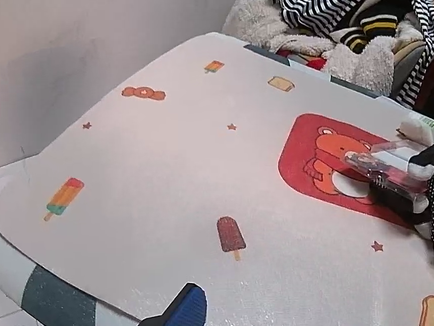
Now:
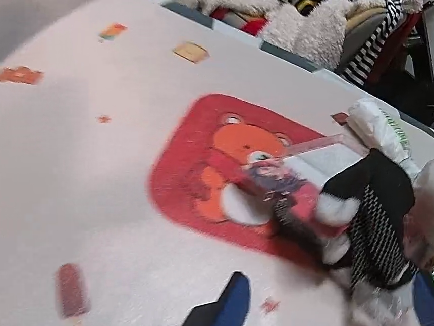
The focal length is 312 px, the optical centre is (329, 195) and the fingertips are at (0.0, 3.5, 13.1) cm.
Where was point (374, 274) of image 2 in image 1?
out of view
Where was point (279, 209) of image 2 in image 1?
[378, 180]
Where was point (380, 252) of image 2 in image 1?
out of view
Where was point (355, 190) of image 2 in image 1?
[430, 161]
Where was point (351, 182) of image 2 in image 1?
[426, 159]
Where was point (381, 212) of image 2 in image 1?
out of view
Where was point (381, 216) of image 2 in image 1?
out of view
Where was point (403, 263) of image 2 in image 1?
out of view
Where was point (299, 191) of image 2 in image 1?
[388, 170]
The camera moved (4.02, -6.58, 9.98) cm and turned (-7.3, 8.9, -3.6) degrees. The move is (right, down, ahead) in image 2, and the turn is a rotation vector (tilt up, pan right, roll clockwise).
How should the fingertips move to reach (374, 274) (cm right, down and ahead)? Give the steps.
Match in image 1: out of view, so can't triangulate
Depth: about 23.3 cm
Right of the camera: about 3.5 cm
Down from the camera: about 6.1 cm
From the fingertips = (right, down, depth) - fingertips = (3.5, 6.1, 23.3) - (0.0, 3.5, 13.1) = (3.5, 2.6, 10.2) cm
Would the fingertips close on that exact spot? no
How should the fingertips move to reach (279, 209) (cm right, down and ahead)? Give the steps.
Match in image 1: (378, 180)
Lens distortion: small
With the camera's turn undone = (378, 180) rotated by (7.3, -8.9, 3.6) degrees = (332, 142)
Disparity in y = 142 - 209 = -67 px
Pixels from centre = 142 - 195 = -53 px
Depth = (focal length * move down - pixels from centre * move ahead) / disparity = (312 * (-6.58) - (-53) * 9.98) / (-67) = (-2052.96 - (-528.94)) / (-67) = -1524.02 / (-67) = 22.7 cm
Right of the camera = (x - centre x) * depth / focal length = (279 - 329) * 22.7 / 312 = -3.6 cm
Down from the camera = (y - centre y) * depth / focal length = (209 - 195) * 22.7 / 312 = 1.0 cm
From the fingertips = (right, down, depth) - fingertips = (-3.6, 1.0, 22.7) - (0.0, 3.5, 13.1) = (-3.6, -2.5, 9.6) cm
Would the fingertips close on that exact spot? no
